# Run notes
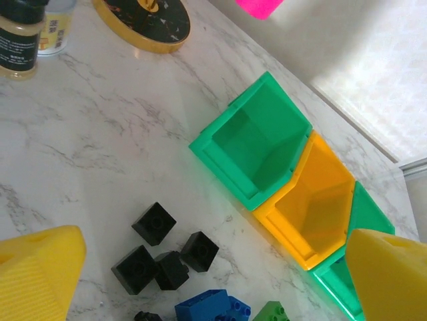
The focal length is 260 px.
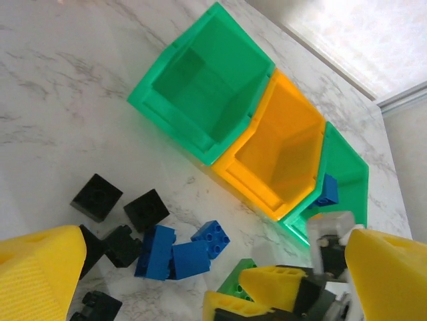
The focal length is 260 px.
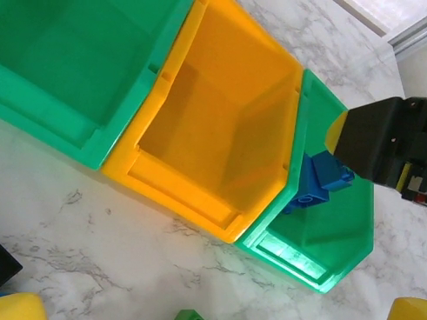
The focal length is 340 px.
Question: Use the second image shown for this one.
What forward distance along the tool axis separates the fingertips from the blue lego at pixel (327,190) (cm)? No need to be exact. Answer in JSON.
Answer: {"result_cm": 23}

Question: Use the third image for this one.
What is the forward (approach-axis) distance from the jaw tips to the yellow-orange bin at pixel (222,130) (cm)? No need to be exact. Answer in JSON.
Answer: {"result_cm": 27}

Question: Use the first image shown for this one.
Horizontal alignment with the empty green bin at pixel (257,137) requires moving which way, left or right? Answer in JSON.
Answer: {"result": "right"}

